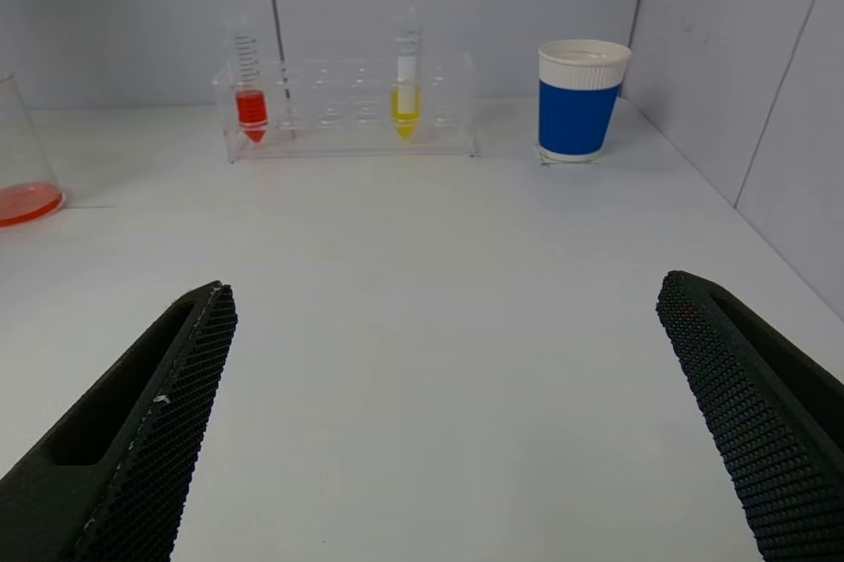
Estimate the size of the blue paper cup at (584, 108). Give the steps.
Real size ≈ 10.9 cm
Endpoints: (584, 40), (584, 161)
Size in pixels = 161 − 40 = 121 px
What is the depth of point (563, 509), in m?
0.24
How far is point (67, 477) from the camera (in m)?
0.07
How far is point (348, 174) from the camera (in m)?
0.51
